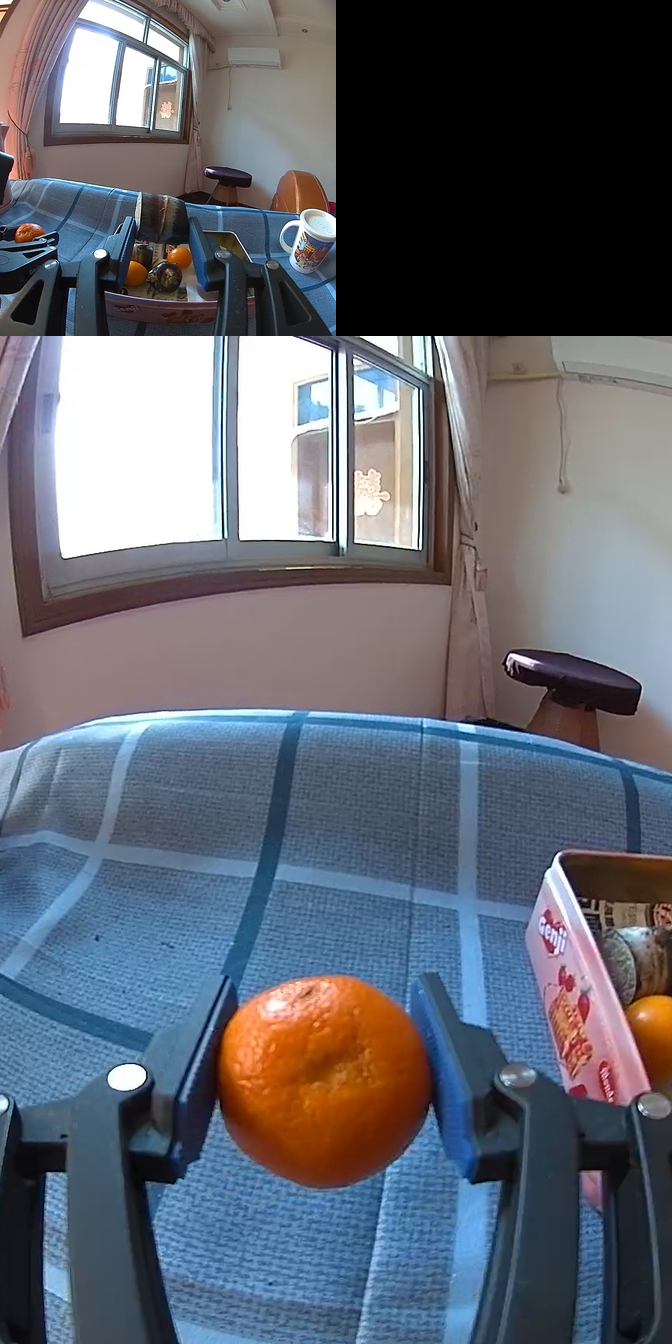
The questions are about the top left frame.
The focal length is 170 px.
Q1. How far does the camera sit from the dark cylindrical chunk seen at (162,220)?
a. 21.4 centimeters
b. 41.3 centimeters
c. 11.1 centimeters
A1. c

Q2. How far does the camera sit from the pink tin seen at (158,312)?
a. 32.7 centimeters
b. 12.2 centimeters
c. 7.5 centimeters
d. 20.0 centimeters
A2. b

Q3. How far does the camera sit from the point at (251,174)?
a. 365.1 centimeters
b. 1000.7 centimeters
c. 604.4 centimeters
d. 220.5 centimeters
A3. d

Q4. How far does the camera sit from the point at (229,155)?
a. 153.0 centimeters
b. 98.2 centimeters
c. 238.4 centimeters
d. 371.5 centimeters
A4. c

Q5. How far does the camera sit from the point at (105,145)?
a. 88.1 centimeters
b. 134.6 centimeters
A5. b

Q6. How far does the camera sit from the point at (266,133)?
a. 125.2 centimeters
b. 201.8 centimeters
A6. b

